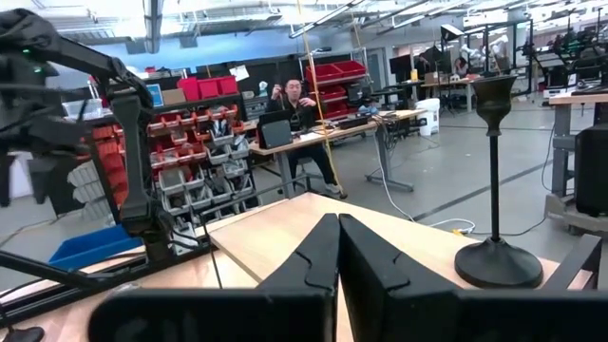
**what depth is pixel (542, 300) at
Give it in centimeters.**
~3.5 centimeters

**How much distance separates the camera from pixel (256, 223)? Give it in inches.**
~18.6 inches

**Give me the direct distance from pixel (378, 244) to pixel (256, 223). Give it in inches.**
~16.1 inches

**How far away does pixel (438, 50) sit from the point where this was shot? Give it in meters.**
~5.289 meters

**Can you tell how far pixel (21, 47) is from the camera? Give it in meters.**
~0.430 meters

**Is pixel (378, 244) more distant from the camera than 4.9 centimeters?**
Yes

